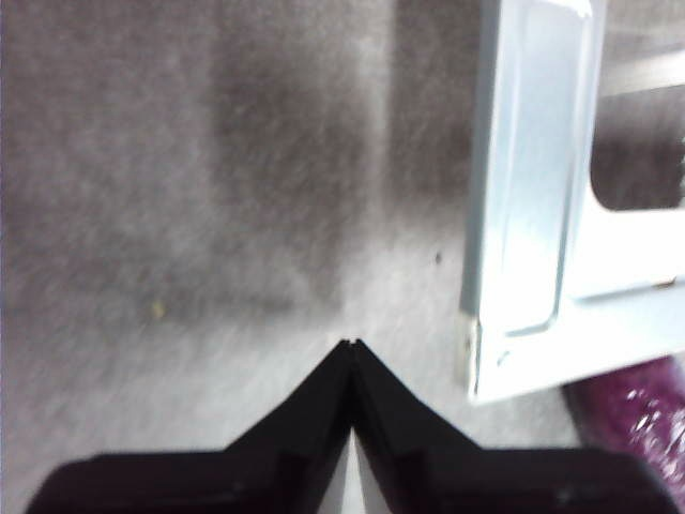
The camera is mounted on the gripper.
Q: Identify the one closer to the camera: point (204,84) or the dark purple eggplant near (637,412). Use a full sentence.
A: Between point (204,84) and the dark purple eggplant near (637,412), the one that comes first in depth is point (204,84).
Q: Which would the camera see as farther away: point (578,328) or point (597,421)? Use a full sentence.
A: As for point (578,328) and point (597,421), the farther away is point (597,421).
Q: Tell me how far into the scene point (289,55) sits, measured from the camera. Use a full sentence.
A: Looking through the camera, point (289,55) is about 12.3 centimetres away.
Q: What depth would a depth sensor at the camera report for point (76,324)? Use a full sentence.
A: Point (76,324) is at a depth of 11.5 centimetres.
